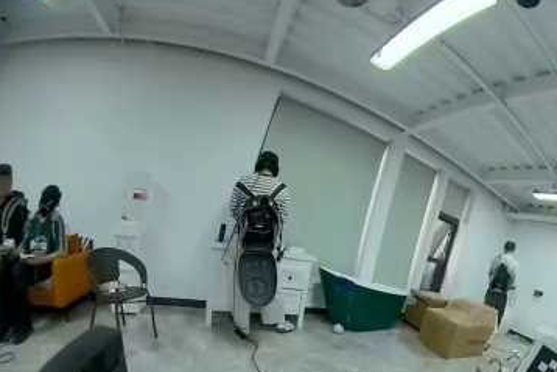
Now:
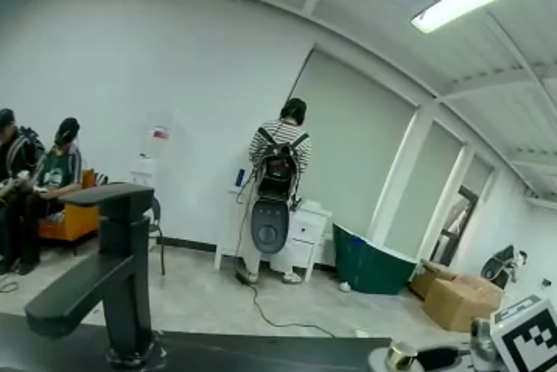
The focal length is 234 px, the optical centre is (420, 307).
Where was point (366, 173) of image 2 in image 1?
[346, 213]
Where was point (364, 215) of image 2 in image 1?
[349, 255]
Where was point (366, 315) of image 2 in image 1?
[363, 355]
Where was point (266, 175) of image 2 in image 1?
[249, 227]
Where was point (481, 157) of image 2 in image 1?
[456, 182]
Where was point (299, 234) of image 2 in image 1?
[287, 282]
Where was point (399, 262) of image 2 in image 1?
[389, 296]
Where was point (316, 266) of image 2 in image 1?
[307, 311]
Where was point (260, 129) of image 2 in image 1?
[238, 184]
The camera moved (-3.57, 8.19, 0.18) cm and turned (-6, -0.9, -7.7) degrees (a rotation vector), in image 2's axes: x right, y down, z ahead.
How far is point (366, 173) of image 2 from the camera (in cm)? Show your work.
Match in image 1: (346, 213)
Lens distortion: too large to triangulate
Depth: about 268.5 cm
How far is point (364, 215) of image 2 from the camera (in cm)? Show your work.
Match in image 1: (349, 255)
Lens distortion: small
Corrected for the turn = (349, 255) rotated by (6, 0.9, 7.7) degrees = (360, 220)
Parallax in y = 220 - 215 = 5 px, too small to triangulate
Depth: about 295.5 cm
